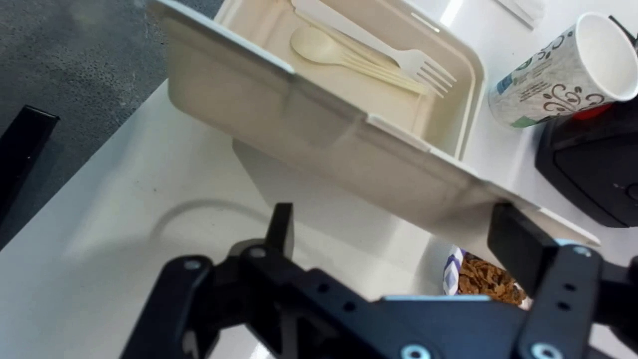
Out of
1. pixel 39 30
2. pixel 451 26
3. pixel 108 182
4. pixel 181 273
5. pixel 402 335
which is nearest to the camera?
pixel 402 335

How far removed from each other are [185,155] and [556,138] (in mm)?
392

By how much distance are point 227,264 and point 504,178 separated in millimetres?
374

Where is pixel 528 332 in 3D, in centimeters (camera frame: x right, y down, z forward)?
(4.2, 3.1, 7.4)

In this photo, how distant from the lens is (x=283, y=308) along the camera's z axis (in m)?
0.095

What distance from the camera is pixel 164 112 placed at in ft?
0.923

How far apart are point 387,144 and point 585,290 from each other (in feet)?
0.260

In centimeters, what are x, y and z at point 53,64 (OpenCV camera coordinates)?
(-76.6, -33.3, 104.6)

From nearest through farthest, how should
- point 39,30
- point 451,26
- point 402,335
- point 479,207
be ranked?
point 402,335
point 479,207
point 451,26
point 39,30

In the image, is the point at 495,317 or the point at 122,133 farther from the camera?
the point at 122,133

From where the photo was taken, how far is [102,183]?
0.255m

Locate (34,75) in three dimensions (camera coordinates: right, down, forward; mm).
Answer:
(-800, -293, 1020)

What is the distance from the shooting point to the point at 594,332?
1.343ft

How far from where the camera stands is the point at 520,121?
1.333ft

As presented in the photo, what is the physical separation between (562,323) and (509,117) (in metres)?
0.380

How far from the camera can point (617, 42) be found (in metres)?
0.350

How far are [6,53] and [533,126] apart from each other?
128.8cm

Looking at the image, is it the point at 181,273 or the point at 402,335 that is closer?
the point at 402,335

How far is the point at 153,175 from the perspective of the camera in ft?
0.878

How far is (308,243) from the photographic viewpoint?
0.301m

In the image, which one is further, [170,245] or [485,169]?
[485,169]

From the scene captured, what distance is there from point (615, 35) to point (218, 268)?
426 millimetres

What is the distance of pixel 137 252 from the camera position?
0.829 feet
